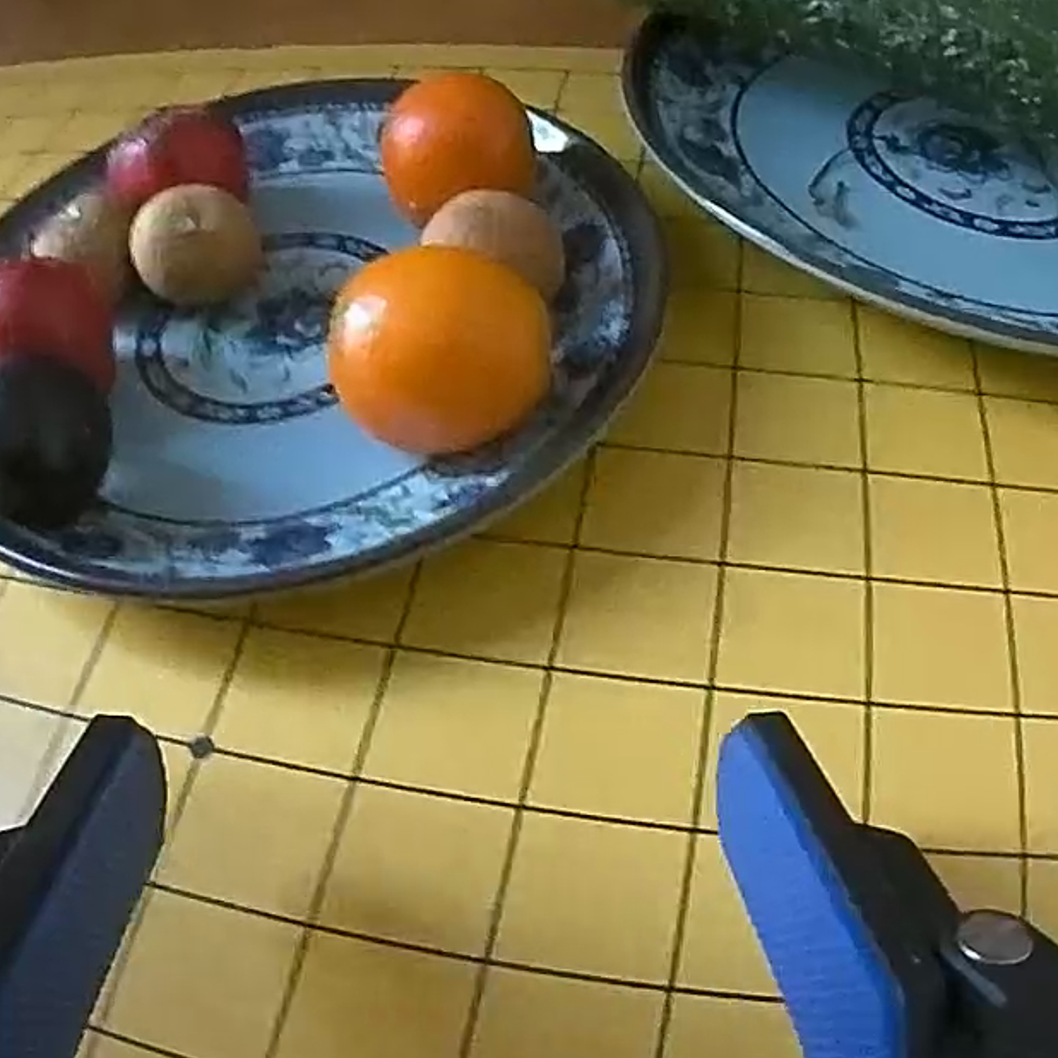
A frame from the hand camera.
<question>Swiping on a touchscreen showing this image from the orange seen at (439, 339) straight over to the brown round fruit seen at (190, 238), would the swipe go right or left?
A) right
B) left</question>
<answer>B</answer>
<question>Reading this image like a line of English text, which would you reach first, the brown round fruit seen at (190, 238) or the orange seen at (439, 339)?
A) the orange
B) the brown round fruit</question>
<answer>B</answer>
